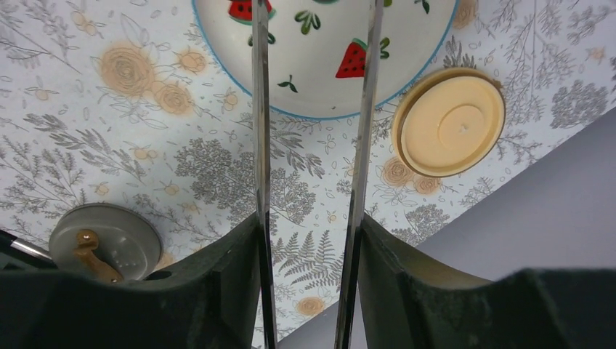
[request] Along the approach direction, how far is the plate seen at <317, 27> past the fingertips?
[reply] 18cm
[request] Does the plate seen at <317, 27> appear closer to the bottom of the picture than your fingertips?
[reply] no
